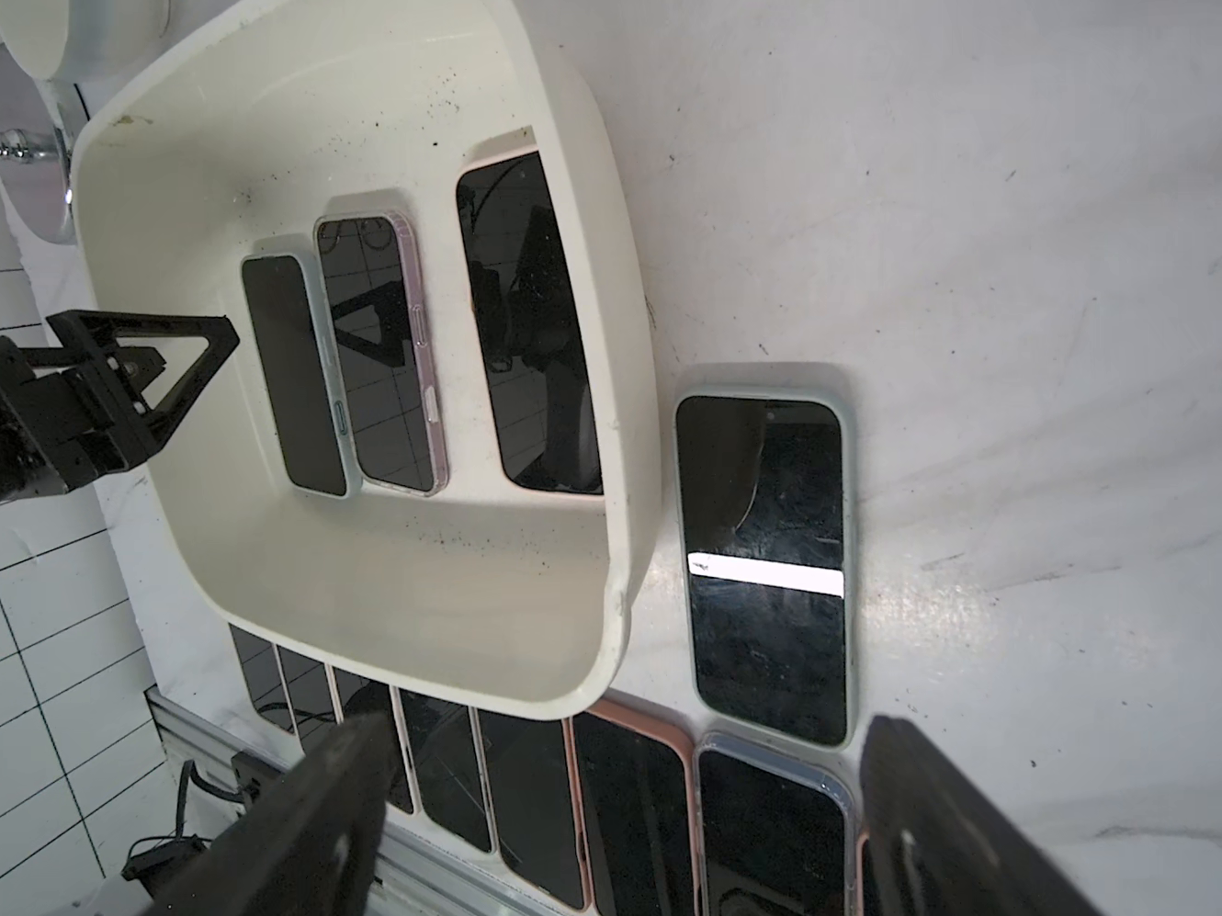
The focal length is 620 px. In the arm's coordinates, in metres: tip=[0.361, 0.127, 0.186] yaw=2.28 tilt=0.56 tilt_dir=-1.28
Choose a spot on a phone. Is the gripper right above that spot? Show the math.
Phone: at (369, 260)
Where the gripper would land: (847, 451)
Gap right in the picture ≈ -0.256 m
Gap up in the picture ≈ 0.059 m
Picture right, in the arm's axes = (cos(yaw), sin(yaw)) = (cos(2.28), sin(2.28)) = (-0.651, 0.759)
Picture up, in the arm's axes = (-sin(yaw), cos(yaw)) = (-0.759, -0.651)
Move = gap right × picture right + gap up × picture up = -0.256 × (-0.651, 0.759) + 0.059 × (-0.759, -0.651) = (0.122, -0.233) m
New position = tip + move = (0.361, 0.127) + (0.122, -0.233) = (0.483, -0.106) m
Distance to move = √(0.122² + (-0.233)²) = 0.263 m
Lined up (within 0.02 m)? 0.263 ≥ 0.02, so no
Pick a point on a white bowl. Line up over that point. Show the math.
White bowl: at (376, 73)
Where the gripper would land: (847, 451)
Gap right in the picture ≈ -0.235 m
Gap up in the picture ≈ 0.144 m
Picture right, in the arm's axes = (cos(yaw), sin(yaw)) = (cos(2.28), sin(2.28)) = (-0.651, 0.759)
Picture up, in the arm's axes = (-sin(yaw), cos(yaw)) = (-0.759, -0.651)
Move = gap right × picture right + gap up × picture up = -0.235 × (-0.651, 0.759) + 0.144 × (-0.759, -0.651) = (0.044, -0.272) m
New position = tip + move = (0.361, 0.127) + (0.044, -0.272) = (0.405, -0.145) m
Distance to move = √(0.044² + (-0.272)²) = 0.276 m
Already lined up (within 0.02 m)? 0.276 ≥ 0.02, so no
